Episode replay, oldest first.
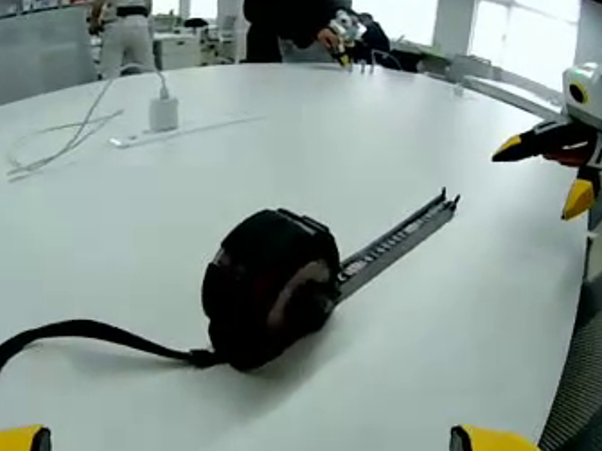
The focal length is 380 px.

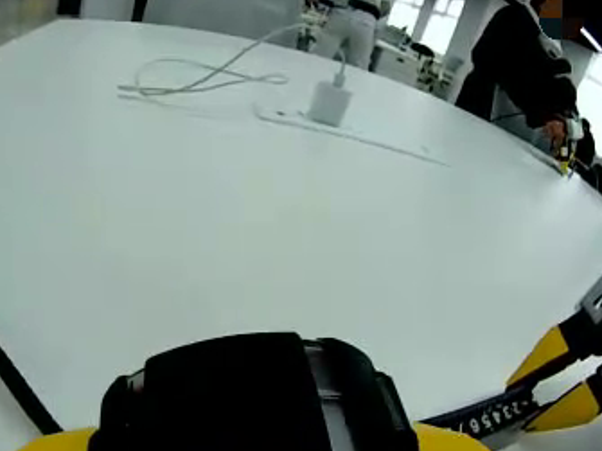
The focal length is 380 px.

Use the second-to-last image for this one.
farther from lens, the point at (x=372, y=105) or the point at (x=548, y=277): the point at (x=372, y=105)
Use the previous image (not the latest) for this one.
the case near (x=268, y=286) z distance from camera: 18.7 centimetres
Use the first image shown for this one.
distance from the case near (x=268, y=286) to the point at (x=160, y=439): 10.1 centimetres
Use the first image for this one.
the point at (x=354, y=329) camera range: 25.9 centimetres
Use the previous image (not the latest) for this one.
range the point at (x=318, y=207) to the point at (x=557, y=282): 28.5 centimetres
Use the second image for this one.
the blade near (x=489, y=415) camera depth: 17.2 centimetres
